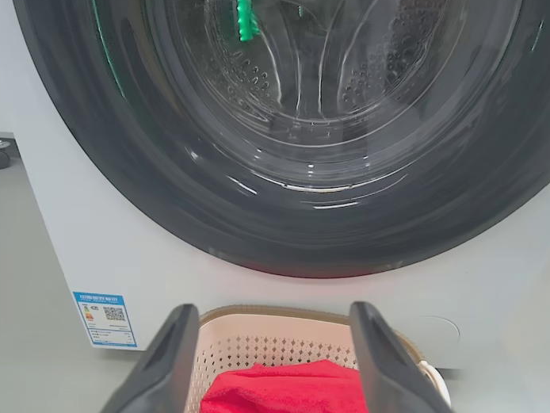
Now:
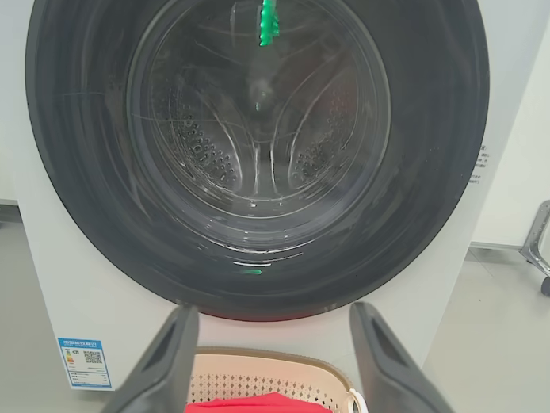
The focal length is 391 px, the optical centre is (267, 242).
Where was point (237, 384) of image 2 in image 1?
[282, 348]
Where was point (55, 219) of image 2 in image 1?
[59, 150]
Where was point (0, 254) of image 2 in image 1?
[12, 195]
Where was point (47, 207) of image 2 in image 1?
[49, 133]
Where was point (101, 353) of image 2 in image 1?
[124, 309]
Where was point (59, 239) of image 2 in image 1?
[67, 174]
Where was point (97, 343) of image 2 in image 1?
[119, 299]
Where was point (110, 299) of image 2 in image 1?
[132, 248]
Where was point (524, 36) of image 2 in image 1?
out of view
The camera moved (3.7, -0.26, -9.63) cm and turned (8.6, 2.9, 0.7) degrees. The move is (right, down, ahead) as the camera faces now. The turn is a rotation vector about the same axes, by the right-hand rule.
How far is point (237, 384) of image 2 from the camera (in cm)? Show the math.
Same point in image 1: (282, 348)
Lens distortion: small
With the camera's turn undone = (282, 348) rotated by (-8.6, -2.9, -0.7) degrees = (264, 414)
Shift in y = 414 - 384 = 30 px
Pixels from centre = 414 - 242 = 172 px
Depth = (focal length * move down - pixels from centre * move ahead) / shift = (391 * (-0.26) - 172 * (-9.63)) / 30 = (-101.66 - (-1656.36)) / 30 = 1554.7 / 30 = 51.8 cm
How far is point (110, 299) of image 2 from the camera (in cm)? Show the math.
Same point in image 1: (132, 248)
Lens distortion: small
With the camera's turn undone = (132, 248) rotated by (-8.6, -2.9, -0.7) degrees = (108, 310)
Shift in y = 310 - 299 = 11 px
Pixels from centre = 310 - 242 = 68 px
Depth = (focal length * move down - pixels from centre * move ahead) / shift = (391 * (-0.26) - 68 * (-9.63)) / 11 = (-101.66 - (-654.84)) / 11 = 553.18 / 11 = 50.3 cm
